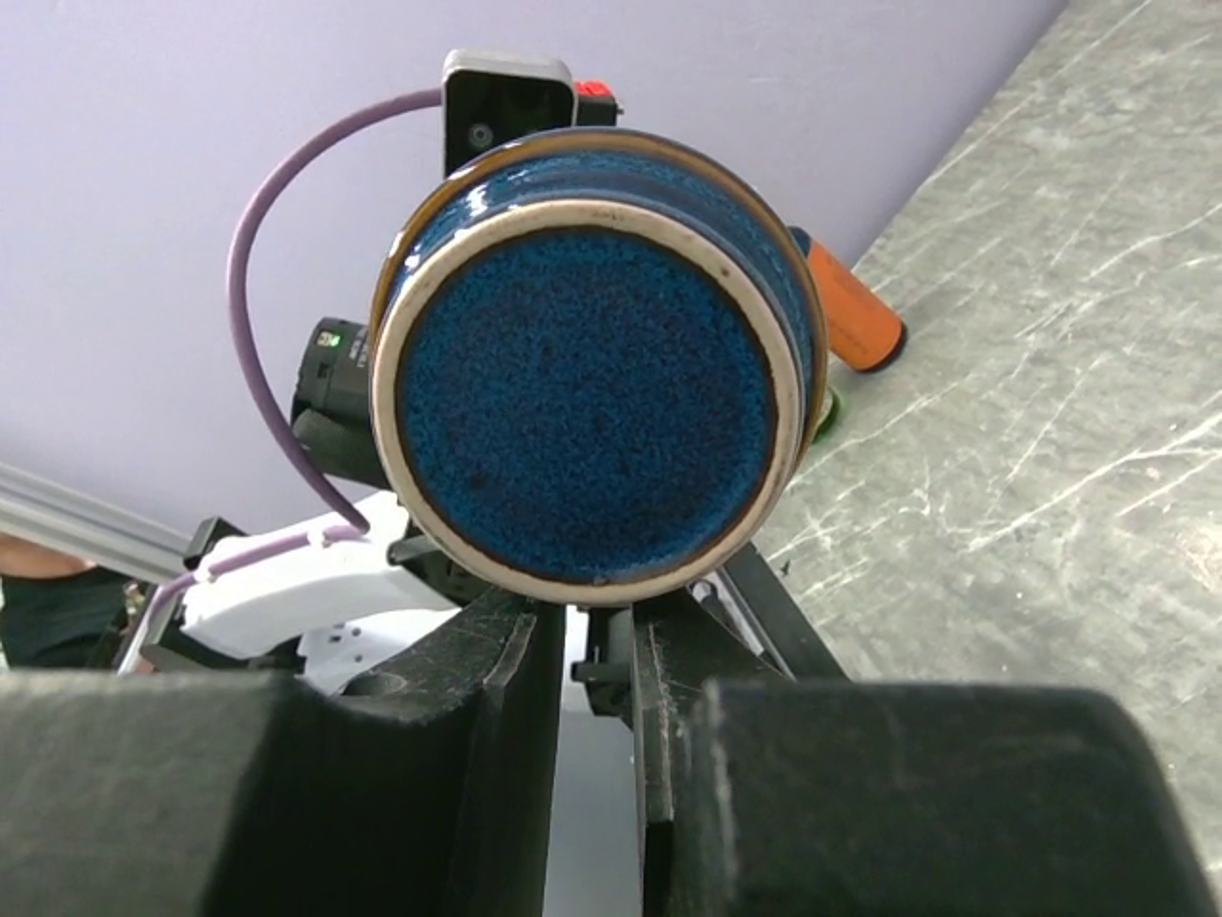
If the orange bottle at (867, 335) tows the dark blue mug behind it, which way is the pair heading in the image, right or left? Answer: right
Which vertical edge of the picture, left or right, is nearest to the orange bottle at (867, 335)? Answer: right
If the camera fired its flash, would the orange bottle at (867, 335) catch more of that light than the dark blue mug? Answer: no
Pulled directly away from the camera, would the dark blue mug lead the way ahead of the orange bottle at (867, 335)? Answer: no
